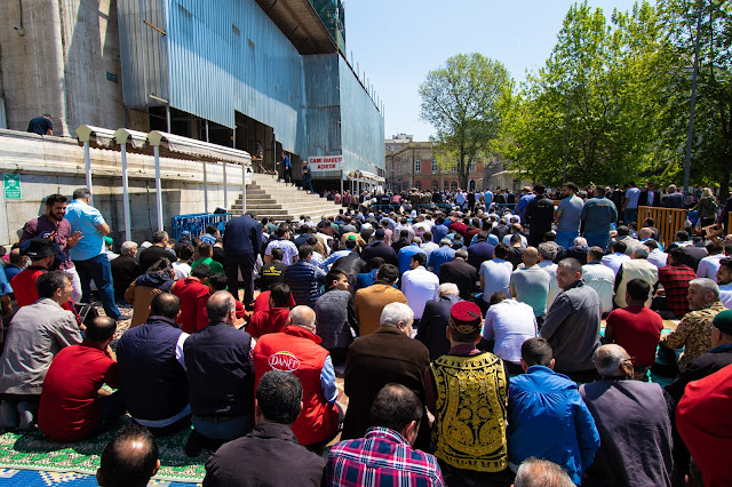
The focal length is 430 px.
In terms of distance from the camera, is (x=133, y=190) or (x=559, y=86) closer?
(x=133, y=190)

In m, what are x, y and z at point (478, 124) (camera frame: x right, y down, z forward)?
(12.42, -13.18, 47.25)

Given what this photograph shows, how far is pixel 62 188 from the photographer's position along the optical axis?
348 inches

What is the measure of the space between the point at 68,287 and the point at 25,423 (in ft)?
3.82

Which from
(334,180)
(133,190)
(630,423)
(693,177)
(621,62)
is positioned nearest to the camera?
(630,423)

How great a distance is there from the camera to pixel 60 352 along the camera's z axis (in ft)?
11.3

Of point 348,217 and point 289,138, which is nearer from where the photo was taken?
point 348,217

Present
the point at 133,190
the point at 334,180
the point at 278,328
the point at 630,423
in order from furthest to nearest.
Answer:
the point at 334,180 → the point at 133,190 → the point at 278,328 → the point at 630,423

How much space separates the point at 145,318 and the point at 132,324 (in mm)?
223

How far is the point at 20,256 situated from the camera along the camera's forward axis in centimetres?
564

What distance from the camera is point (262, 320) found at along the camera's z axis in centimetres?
436

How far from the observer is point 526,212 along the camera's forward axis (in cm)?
1001

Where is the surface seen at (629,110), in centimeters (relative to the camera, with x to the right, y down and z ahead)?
(1336, -675, 2172)

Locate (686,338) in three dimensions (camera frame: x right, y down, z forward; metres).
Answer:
(2.91, 0.87, 3.89)

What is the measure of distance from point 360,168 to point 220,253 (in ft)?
99.0

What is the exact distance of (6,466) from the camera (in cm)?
320

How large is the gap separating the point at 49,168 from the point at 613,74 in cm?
2463

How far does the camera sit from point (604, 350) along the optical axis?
107 inches

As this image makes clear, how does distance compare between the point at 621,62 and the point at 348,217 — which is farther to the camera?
the point at 621,62

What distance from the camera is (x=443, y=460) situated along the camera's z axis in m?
2.71

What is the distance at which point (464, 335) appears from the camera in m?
2.77

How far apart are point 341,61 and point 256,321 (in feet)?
91.9

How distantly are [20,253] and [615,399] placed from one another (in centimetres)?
666
